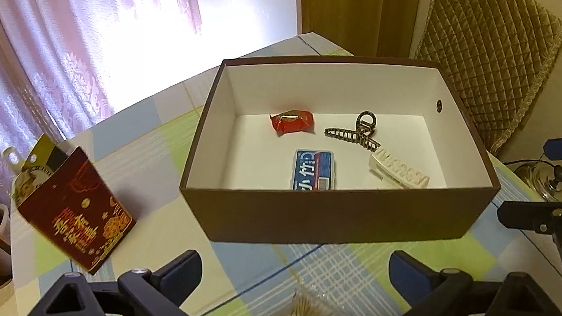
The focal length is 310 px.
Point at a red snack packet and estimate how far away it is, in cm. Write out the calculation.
Position in the image: (293, 120)
Edge pixels: (272, 124), (313, 117)
Span in the image = √((313 − 272)² + (124 − 117)²) = 42 px
Real span ≈ 6.8 cm
Depth = focal length × real span / span in the image = 310 × 6.8 / 42 = 50.2 cm
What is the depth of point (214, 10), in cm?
111.3
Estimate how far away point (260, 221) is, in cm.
33.8
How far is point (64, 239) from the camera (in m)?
0.286
